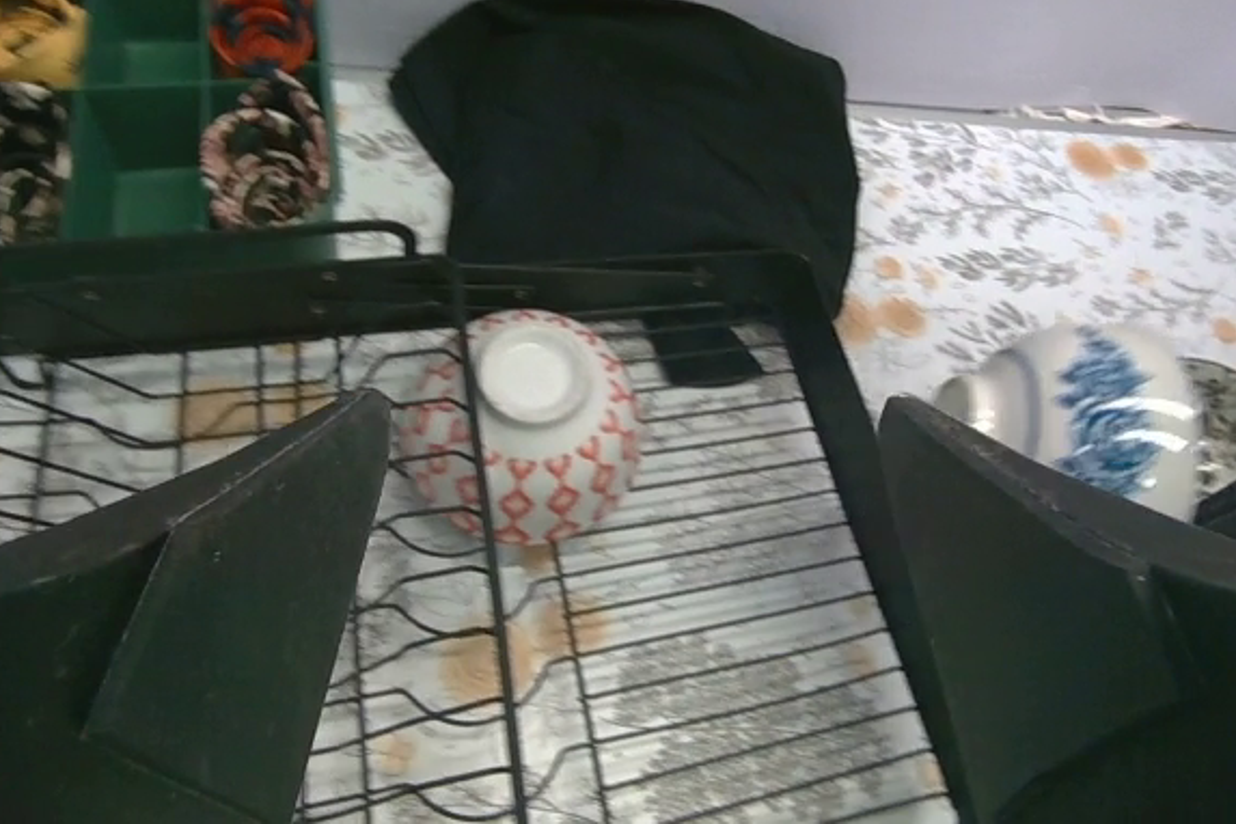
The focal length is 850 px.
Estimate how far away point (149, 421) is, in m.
0.401
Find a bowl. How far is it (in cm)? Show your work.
Location: (559, 430)
Endpoints: (425, 371), (630, 481)
Size in pixels = sqrt((630 - 425)^2 + (481 - 371)^2) = 233 px
Actual size ≈ 10.6 cm
Depth = focal length * actual size / size in pixels = 850 * 10.6 / 233 = 38.7 cm
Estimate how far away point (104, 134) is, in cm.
44.1
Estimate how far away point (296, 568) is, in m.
0.113
